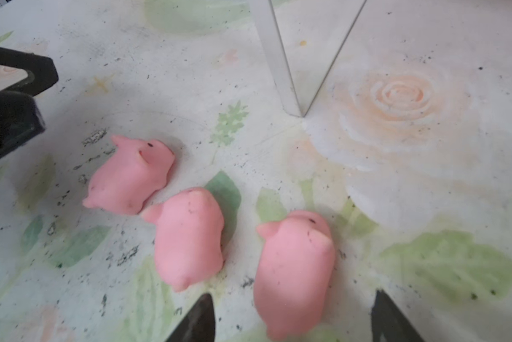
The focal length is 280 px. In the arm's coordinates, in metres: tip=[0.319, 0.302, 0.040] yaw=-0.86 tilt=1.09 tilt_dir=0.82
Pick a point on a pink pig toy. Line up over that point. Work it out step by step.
Pink pig toy: at (133, 175)
Where the gripper would land: (296, 313)
Gap right in the image ≈ -0.088 m
Gap up in the image ≈ 0.064 m
Image right, in the arm's axes = (cos(yaw), sin(yaw)) = (cos(-0.86), sin(-0.86)) = (0.652, -0.758)
Image up, in the arm's axes = (-sin(yaw), cos(yaw)) = (0.758, 0.652)
Move = gap right * image right + gap up * image up = -0.088 * (0.652, -0.758) + 0.064 * (0.758, 0.652) = (-0.009, 0.108) m
Goal = tip + move = (0.319, 0.302) + (-0.009, 0.108) = (0.310, 0.410) m
Distance to move = sqrt((-0.009)^2 + 0.108^2) = 0.108 m
Lined up before the move (within 0.02 m)? 0.108 >= 0.02, so no
